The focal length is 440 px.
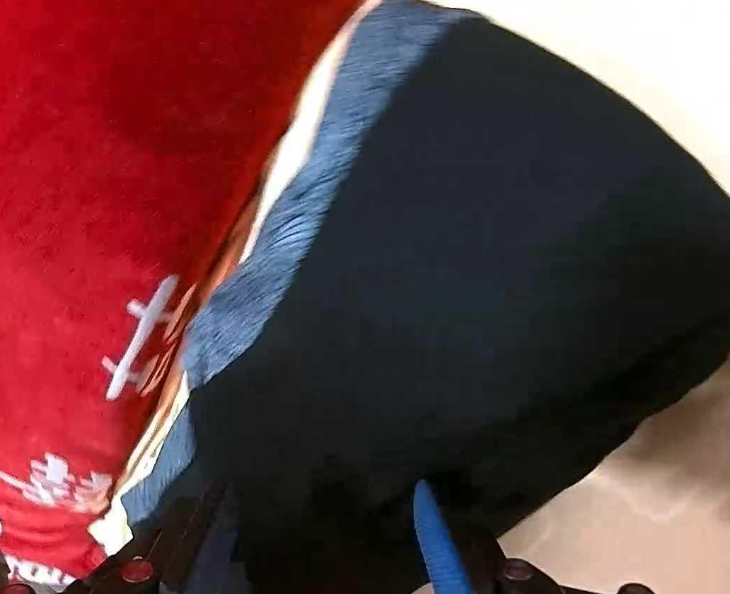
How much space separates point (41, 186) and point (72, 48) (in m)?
0.089

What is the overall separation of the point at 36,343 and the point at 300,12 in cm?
30.9

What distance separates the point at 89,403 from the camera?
336 millimetres

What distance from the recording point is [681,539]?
8.9 centimetres

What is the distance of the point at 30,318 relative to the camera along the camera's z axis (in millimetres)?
263

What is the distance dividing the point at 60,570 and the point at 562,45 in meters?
1.314

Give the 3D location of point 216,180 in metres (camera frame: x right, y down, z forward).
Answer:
(-0.087, -0.073, 0.247)

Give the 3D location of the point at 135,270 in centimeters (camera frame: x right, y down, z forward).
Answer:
(-15.1, -2.2, 26.2)

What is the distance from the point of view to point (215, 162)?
0.237 meters

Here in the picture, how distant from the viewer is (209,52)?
0.186 m

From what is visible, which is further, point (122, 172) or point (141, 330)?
point (141, 330)

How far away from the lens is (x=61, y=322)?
0.888ft

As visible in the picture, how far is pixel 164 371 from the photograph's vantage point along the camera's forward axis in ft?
1.189

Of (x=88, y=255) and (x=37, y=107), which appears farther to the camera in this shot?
(x=88, y=255)

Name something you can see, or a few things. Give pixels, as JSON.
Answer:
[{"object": "cream sheet", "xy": [725, 531]}]

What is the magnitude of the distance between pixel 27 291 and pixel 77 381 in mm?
106

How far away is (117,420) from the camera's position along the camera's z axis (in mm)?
362

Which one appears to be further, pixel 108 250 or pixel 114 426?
pixel 114 426
